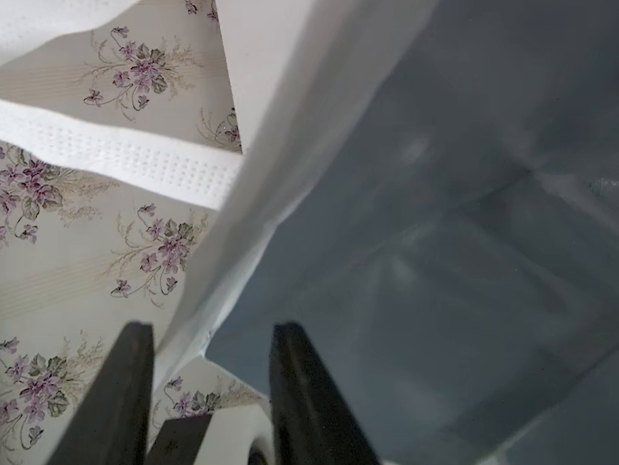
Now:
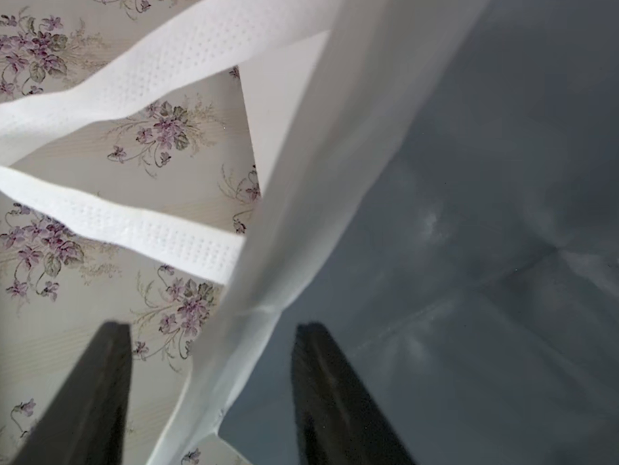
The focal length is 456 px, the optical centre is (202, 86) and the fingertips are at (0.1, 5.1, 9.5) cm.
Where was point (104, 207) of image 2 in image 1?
[76, 128]
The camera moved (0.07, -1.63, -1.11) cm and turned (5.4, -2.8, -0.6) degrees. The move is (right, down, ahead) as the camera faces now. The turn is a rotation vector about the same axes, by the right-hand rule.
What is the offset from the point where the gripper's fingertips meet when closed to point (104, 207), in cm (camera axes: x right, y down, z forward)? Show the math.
In image 1: (76, 128)
Lens distortion: small, but non-square pixels can throw off triangulation
Depth by eye ≈ 12.2 cm
Right of the camera ≈ -2.6 cm
Down from the camera ≈ 3.0 cm
Offset = (right, down, depth) − fingertips = (-2.6, 3.0, 12.2) − (0.1, 5.1, 9.5) = (-2.7, -2.1, 2.7) cm
Is that point where the fingertips would close? no
